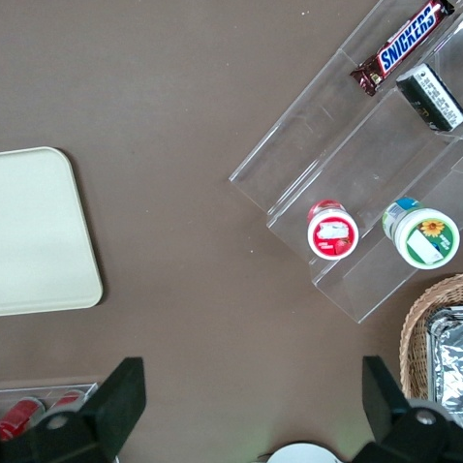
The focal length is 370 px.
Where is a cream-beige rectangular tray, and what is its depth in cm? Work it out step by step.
Pixel: (29, 260)
Opposite edges: (19, 150), (34, 311)
Apparent span = √((34 − 19)² + (311 − 150)²) = 162 px
True span ≈ 27.2 cm
Distance from the camera = focal length × true span / apparent span = 370 × 27.2 / 162 = 62.1 cm
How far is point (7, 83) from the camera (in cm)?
54.4
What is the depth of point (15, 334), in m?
0.655
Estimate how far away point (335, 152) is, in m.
0.547
